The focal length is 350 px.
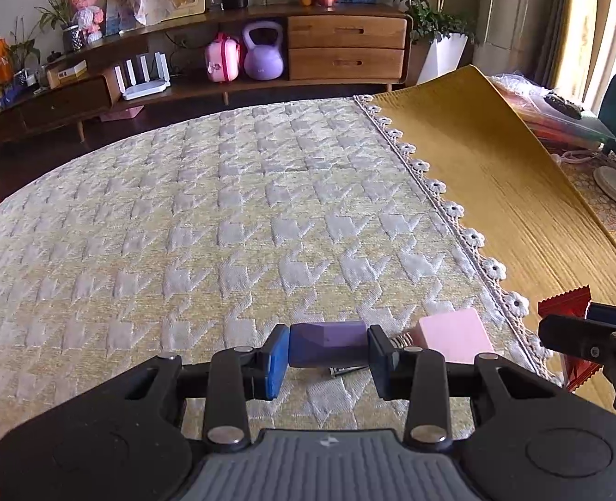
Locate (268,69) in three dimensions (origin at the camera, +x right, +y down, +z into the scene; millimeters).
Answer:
(-175, -758, 1313)

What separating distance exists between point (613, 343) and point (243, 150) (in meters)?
0.354

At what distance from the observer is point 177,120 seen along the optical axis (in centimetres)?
147.4

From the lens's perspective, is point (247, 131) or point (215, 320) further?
point (247, 131)

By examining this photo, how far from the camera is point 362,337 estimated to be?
0.135 m

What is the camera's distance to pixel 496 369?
0.265 ft

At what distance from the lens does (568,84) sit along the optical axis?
104.0 centimetres

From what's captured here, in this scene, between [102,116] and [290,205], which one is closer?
[290,205]

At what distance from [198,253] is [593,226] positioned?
375mm

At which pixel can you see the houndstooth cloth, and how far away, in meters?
(221, 229), 0.274 meters

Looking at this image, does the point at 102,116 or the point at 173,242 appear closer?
the point at 173,242

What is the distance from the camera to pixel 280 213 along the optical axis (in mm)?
285

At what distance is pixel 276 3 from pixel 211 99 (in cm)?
58.2

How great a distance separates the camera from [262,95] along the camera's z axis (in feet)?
4.800

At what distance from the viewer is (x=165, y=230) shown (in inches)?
10.88

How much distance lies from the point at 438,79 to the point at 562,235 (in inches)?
11.29

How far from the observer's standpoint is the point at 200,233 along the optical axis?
0.271 meters

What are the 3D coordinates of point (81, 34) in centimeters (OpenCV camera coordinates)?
(-112.1, -104.0, 116.7)
